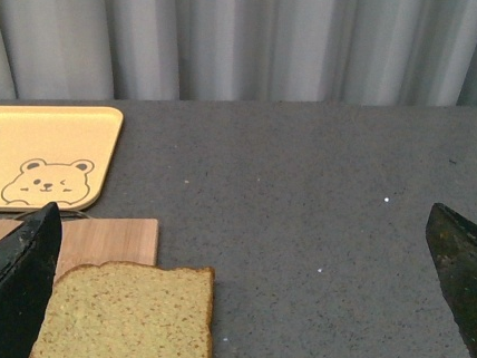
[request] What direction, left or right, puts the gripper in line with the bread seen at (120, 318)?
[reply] Left
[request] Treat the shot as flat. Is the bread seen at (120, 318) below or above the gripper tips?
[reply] Below
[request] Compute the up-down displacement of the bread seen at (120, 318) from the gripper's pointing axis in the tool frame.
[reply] 10.1 inches down
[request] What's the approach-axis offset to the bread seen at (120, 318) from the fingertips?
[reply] 6.1 inches
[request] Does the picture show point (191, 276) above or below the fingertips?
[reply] Below
